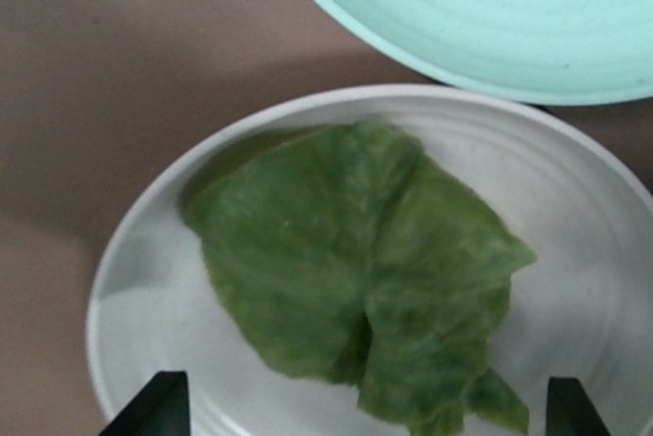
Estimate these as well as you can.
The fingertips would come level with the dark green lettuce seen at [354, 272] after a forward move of 2.5 cm.
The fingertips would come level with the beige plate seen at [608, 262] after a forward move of 4.6 cm.
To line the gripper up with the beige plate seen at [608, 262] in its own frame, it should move 7.9 cm right and 2.9 cm up.
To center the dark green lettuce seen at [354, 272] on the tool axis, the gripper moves 0.6 cm left and 3.1 cm up.
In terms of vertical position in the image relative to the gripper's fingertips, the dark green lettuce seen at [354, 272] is further up.
